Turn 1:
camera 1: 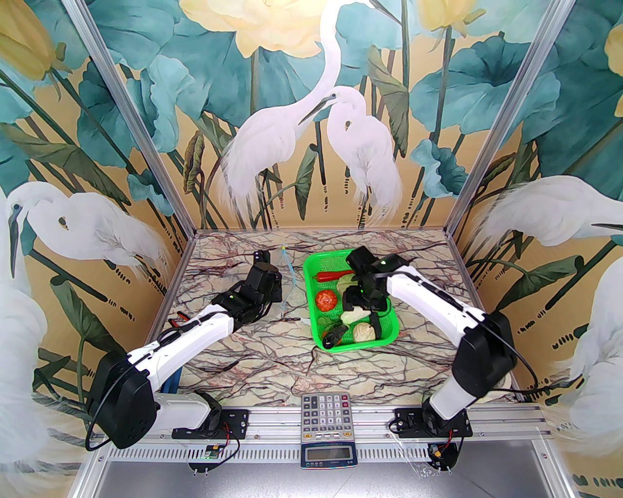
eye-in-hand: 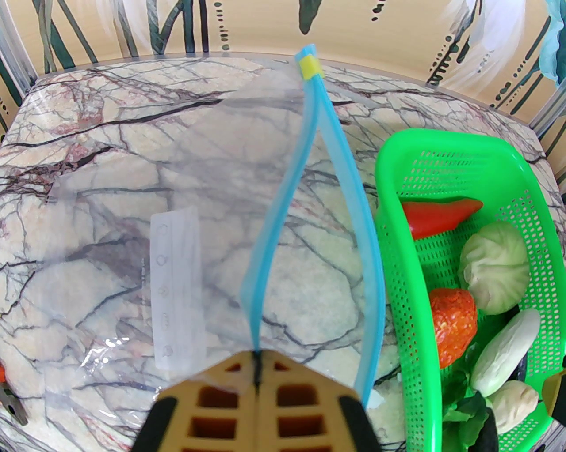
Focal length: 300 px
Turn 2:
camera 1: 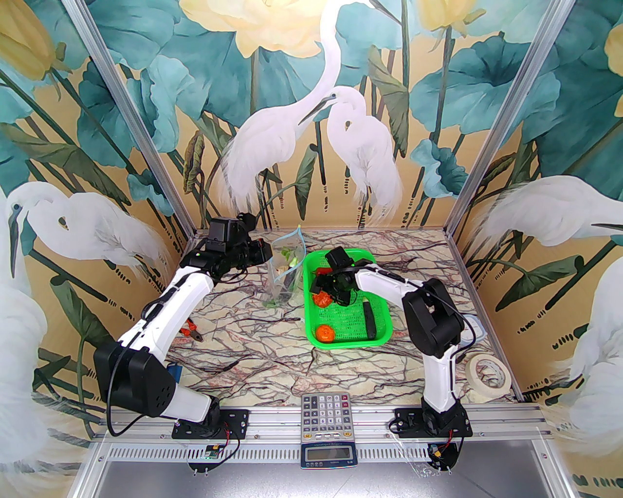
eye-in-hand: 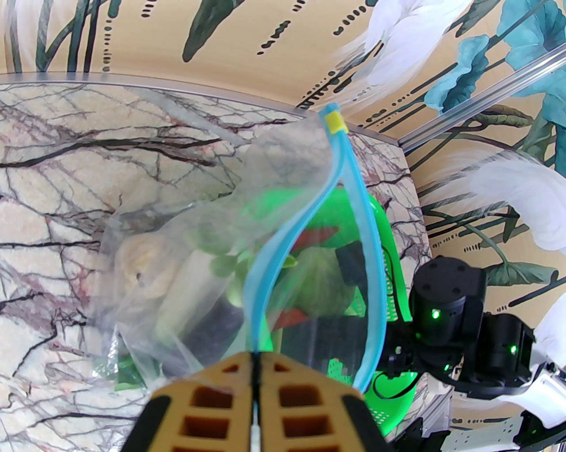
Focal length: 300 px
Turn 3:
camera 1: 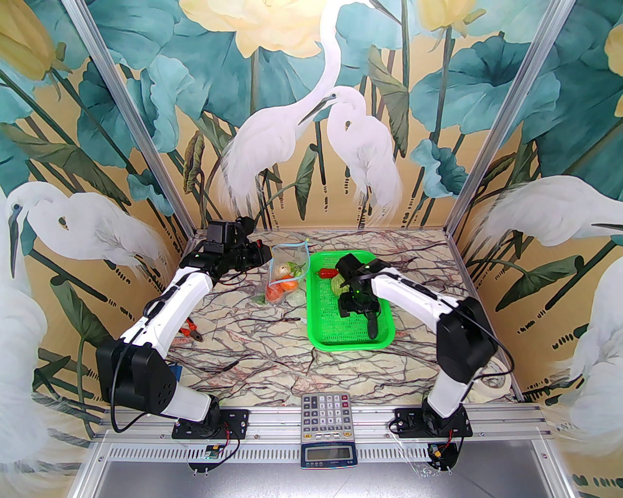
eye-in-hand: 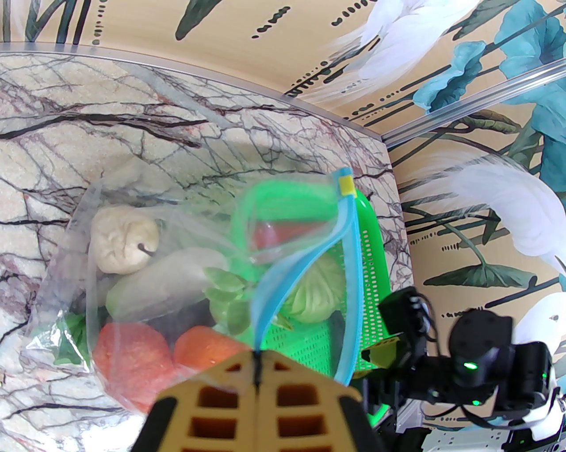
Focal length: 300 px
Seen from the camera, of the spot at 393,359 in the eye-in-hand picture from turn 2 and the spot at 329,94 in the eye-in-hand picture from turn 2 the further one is the spot at 329,94 in the eye-in-hand picture from turn 2.
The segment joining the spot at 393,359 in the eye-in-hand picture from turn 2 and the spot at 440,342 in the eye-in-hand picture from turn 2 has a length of 2.3 inches.
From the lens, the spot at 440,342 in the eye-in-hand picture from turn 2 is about 7.7 inches away.
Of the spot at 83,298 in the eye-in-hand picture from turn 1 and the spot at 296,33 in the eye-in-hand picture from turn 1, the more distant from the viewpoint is the spot at 296,33 in the eye-in-hand picture from turn 1.
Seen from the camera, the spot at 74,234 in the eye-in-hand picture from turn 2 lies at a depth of 11.1 inches.
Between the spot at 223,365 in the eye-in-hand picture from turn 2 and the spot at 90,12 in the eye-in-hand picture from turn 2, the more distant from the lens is the spot at 90,12 in the eye-in-hand picture from turn 2.
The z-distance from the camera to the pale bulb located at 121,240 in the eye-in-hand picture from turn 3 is 9.1 inches.
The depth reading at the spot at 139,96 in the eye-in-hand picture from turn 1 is 13.7 inches.
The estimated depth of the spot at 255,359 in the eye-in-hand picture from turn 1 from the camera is 3.2 inches.
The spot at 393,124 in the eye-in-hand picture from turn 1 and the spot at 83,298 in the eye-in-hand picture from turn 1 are 16.9 inches apart.
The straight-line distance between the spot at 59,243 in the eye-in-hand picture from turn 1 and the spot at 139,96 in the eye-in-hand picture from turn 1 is 8.5 inches.
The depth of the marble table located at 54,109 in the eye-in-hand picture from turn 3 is 10.5 inches.
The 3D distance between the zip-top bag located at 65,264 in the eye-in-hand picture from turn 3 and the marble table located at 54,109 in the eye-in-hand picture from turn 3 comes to 7.2 inches.
